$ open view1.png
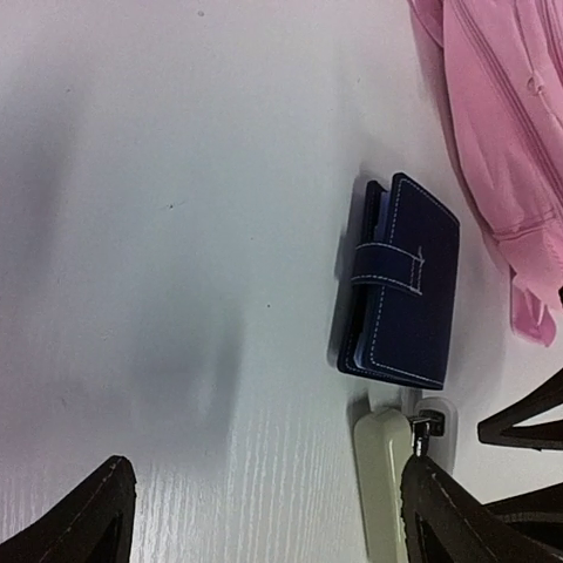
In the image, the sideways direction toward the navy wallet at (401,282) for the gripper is right.
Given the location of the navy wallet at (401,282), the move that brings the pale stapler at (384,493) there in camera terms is 0.8 cm to the right, 10.6 cm up and 1.5 cm forward.
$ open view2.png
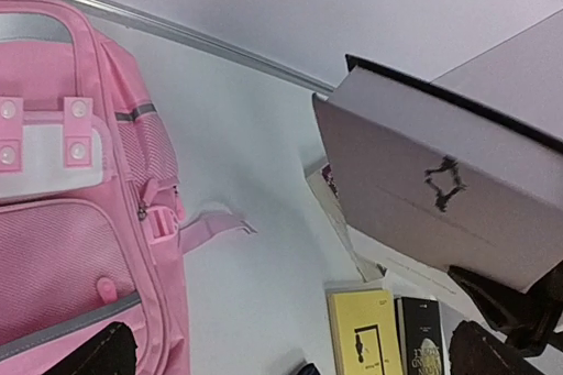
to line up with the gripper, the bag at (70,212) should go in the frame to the right.
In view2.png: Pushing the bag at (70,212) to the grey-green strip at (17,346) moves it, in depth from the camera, closer
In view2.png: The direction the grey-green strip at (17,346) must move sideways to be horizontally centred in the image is right.
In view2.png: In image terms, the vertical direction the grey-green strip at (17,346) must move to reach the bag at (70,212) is up.
